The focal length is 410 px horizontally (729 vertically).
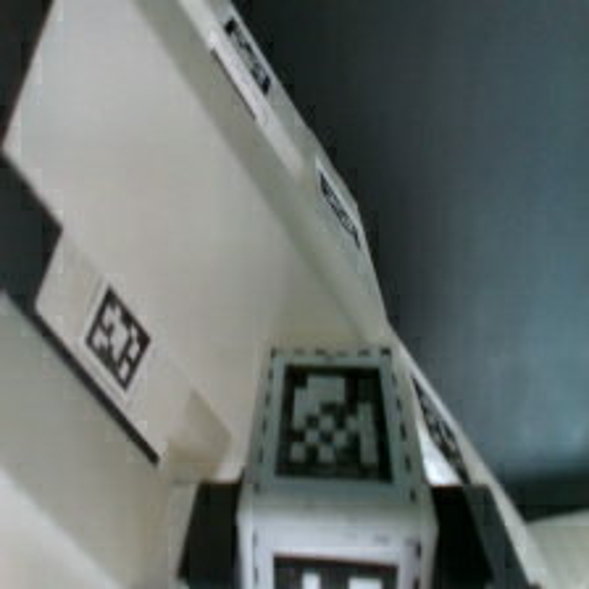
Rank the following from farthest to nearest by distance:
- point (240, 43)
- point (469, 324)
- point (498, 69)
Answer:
point (469, 324) > point (498, 69) > point (240, 43)

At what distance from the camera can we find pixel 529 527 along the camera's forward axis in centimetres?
22.9

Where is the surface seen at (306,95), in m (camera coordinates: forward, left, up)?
(0.182, -0.003, 0.048)

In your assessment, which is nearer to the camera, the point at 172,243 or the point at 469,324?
the point at 172,243

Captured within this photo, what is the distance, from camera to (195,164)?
94 mm

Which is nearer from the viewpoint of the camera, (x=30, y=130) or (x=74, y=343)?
(x=30, y=130)

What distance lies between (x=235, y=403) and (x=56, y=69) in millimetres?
58

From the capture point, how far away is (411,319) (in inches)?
8.10

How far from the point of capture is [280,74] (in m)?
0.181

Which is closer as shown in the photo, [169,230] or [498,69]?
[169,230]

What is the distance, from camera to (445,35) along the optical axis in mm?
179

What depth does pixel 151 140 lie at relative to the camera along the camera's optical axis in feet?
0.303

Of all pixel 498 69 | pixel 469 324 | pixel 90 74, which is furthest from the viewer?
pixel 469 324

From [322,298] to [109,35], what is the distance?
0.186 ft

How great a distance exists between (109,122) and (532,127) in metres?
0.177

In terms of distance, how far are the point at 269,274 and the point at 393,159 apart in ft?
0.352

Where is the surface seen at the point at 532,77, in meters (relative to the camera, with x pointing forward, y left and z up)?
(0.184, -0.103, 0.053)

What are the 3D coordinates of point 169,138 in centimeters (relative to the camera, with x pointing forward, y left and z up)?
(9.2, 2.9, 1.9)

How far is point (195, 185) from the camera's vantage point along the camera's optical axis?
0.310 feet

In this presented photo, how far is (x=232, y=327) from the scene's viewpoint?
102 mm

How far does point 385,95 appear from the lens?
0.183 meters

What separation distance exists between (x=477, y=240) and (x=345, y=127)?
7.1cm

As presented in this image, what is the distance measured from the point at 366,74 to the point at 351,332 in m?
0.099
